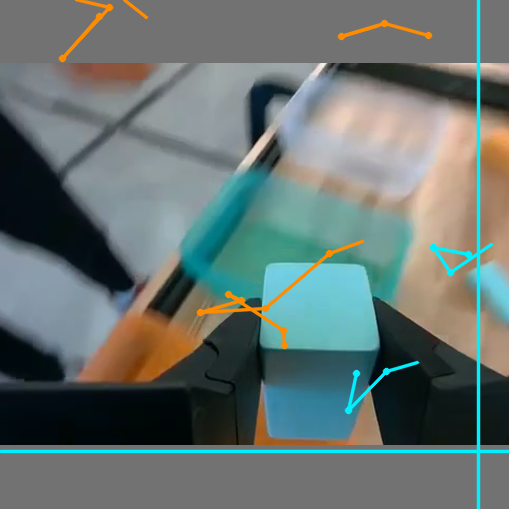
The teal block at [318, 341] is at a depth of 84 mm.
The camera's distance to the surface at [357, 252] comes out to 368 mm.
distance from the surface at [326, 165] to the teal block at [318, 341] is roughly 374 mm
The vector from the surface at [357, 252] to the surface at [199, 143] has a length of 1669 mm.
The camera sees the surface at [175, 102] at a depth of 2140 mm.
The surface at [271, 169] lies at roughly 447 mm from the camera.
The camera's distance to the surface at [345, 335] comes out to 85 mm.
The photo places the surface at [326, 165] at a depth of 426 mm.
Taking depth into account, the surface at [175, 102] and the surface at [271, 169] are 1946 mm apart.
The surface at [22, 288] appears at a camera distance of 1406 mm.
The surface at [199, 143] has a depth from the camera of 1878 mm.
